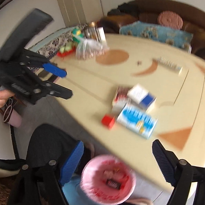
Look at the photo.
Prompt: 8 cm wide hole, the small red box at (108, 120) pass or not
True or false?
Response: true

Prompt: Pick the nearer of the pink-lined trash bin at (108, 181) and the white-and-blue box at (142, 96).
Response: the white-and-blue box

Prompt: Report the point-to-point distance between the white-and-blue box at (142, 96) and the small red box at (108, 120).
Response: 13.8 cm

